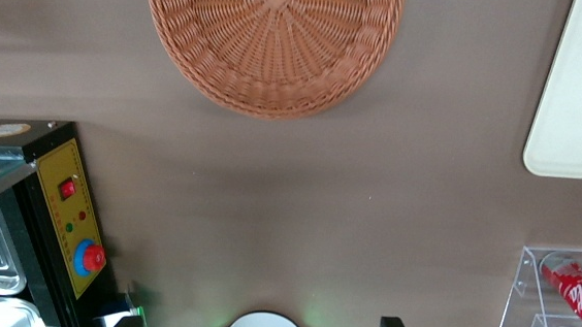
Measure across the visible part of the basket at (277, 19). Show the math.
Physical size ~ 28.1 cm
Edges: (157, 29), (396, 29)
Size in pixels = 396 - 157 = 239 px
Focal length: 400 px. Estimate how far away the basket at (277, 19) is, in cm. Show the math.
Distance = focal length * physical size / size in pixels = 400 * 28.1 / 239 = 47.0 cm
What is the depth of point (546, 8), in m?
0.49
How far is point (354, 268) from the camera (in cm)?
68.1
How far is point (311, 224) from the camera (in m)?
0.65
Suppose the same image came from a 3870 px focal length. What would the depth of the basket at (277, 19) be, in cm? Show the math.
Distance = focal length * physical size / size in pixels = 3870 * 28.1 / 239 = 455.0 cm
